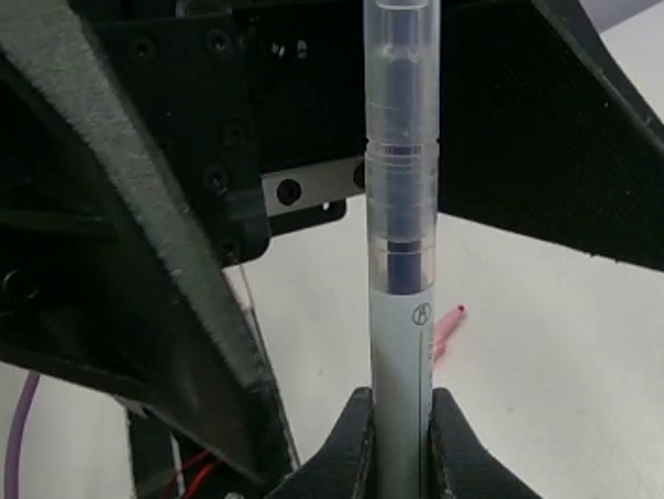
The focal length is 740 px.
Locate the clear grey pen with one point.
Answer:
[403, 195]

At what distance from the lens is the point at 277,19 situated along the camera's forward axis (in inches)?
6.38

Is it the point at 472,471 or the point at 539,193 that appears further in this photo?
the point at 539,193

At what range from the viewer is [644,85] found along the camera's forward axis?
661mm

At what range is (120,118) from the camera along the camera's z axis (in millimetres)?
92

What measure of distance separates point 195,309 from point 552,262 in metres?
0.508

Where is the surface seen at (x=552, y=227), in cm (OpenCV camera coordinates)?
(4.3, -0.4, 14.2)

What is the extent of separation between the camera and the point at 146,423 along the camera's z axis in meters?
0.597

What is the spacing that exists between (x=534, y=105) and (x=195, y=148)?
0.066 meters

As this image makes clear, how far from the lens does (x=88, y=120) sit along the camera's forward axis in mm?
90

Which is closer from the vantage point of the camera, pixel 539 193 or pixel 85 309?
pixel 85 309

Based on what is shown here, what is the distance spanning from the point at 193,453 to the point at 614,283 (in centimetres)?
33.4

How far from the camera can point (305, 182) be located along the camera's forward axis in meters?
0.172

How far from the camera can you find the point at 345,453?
108 mm

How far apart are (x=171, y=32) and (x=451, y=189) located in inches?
2.61

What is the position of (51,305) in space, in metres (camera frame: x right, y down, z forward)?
(-0.046, 0.009, 0.126)

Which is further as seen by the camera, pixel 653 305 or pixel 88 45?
pixel 653 305

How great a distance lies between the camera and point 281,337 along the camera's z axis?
24.28 inches
